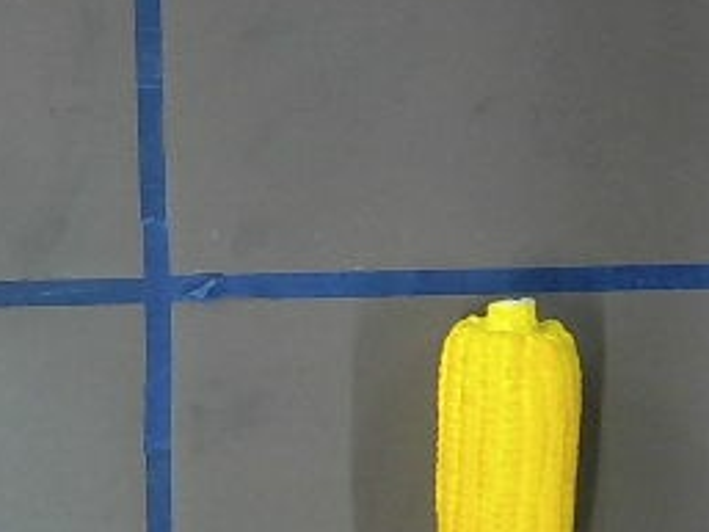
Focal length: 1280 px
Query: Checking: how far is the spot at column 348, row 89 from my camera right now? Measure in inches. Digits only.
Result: 18.9
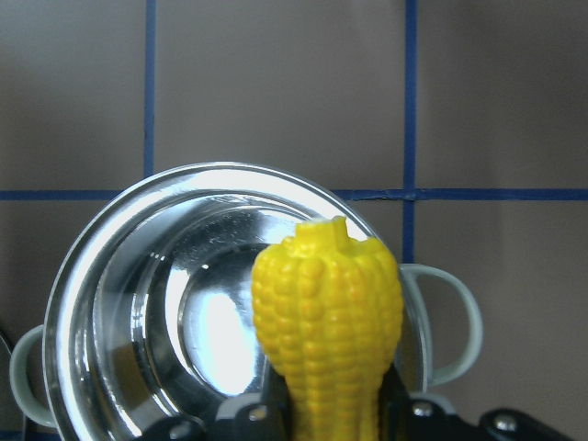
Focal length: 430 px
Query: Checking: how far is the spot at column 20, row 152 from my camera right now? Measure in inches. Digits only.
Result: 16.8
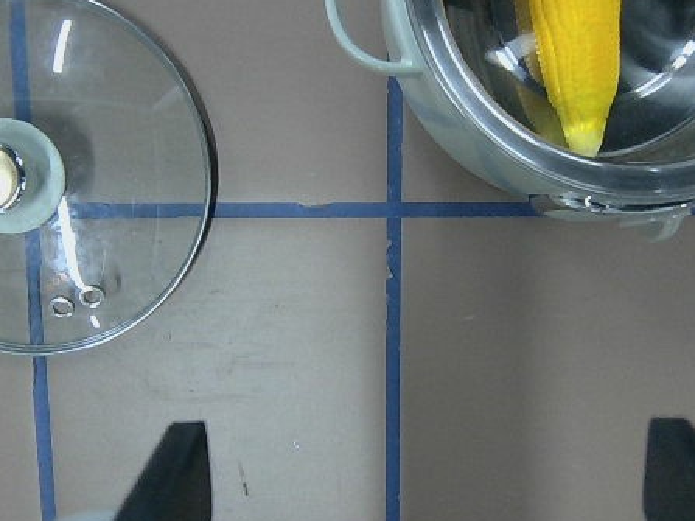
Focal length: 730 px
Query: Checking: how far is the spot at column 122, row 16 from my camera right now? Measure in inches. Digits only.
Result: 18.4
